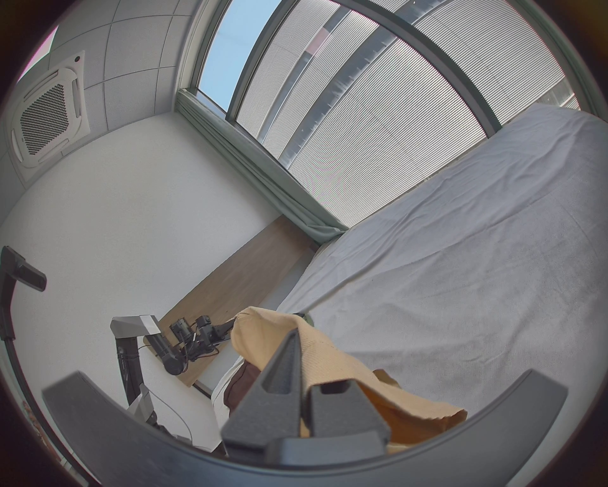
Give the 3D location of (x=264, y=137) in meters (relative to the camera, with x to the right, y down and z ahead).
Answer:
(-0.360, -0.954, 1.306)

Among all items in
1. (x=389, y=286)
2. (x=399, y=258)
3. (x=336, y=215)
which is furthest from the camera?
(x=336, y=215)

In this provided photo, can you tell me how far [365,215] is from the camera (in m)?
1.243

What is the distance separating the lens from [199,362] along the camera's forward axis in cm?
72.1

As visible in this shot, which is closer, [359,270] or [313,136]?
[359,270]

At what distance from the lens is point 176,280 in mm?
888

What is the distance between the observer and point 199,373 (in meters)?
0.690

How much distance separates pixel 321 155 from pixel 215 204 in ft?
3.125

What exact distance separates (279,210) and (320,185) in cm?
42.7

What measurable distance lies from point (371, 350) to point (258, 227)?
1.269 metres

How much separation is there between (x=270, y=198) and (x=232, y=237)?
470mm

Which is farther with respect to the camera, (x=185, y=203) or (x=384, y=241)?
(x=185, y=203)

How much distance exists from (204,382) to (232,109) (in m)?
2.249

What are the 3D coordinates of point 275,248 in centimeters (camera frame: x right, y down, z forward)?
(-23.0, 4.3, 133.4)

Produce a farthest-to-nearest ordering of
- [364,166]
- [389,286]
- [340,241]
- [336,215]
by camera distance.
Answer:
[336,215]
[340,241]
[364,166]
[389,286]

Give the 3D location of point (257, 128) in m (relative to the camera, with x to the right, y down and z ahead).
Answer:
(-0.426, -1.055, 1.286)

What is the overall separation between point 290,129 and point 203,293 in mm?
1358

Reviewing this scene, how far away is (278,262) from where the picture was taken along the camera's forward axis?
4.233 ft

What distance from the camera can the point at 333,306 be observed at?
597 mm

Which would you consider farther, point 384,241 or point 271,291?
point 271,291

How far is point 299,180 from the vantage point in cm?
136.0

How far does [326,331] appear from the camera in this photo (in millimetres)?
509

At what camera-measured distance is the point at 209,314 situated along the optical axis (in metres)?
0.880
